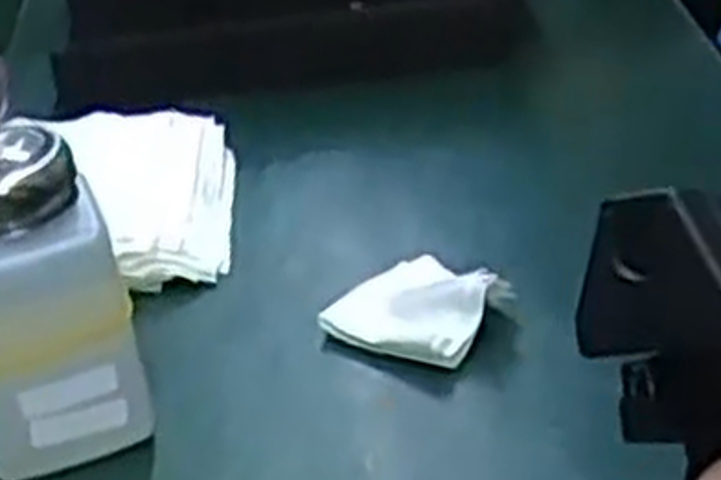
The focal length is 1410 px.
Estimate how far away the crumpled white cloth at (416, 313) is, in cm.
49.0
